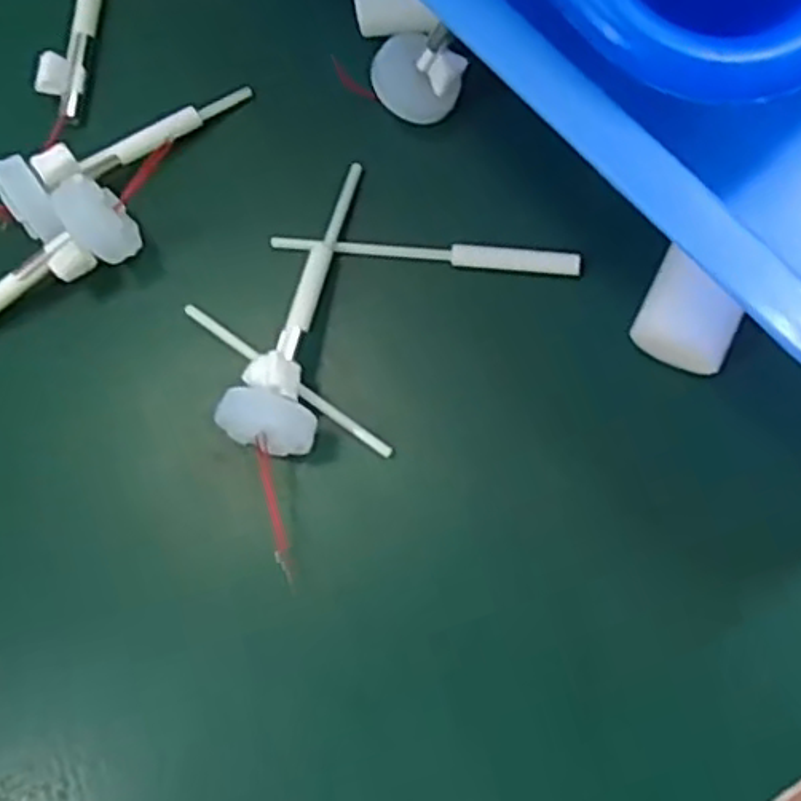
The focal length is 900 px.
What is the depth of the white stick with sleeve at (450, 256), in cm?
21.4
